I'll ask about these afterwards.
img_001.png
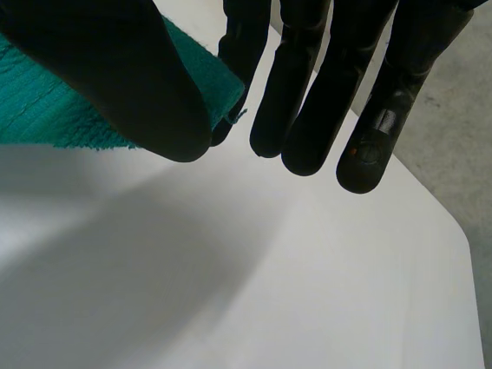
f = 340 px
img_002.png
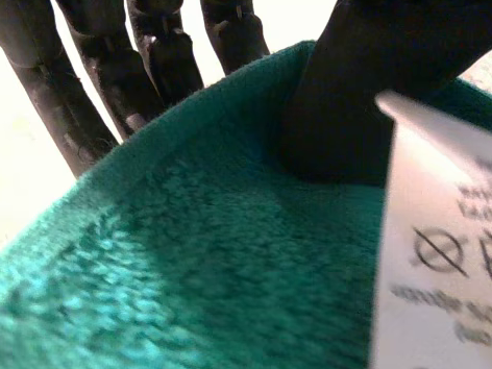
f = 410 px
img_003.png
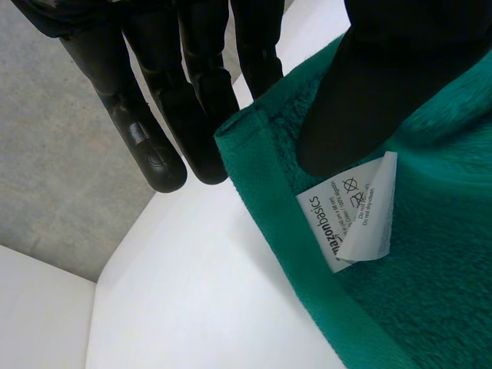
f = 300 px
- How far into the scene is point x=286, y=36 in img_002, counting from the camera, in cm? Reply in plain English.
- It's 86.6cm away.
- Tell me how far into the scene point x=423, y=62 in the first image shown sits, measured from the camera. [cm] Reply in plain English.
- About 11.2cm.
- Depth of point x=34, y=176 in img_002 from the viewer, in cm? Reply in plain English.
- The camera is 78.4cm from point x=34, y=176 in img_002.
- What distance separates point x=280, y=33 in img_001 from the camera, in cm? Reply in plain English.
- 64.1cm or so.
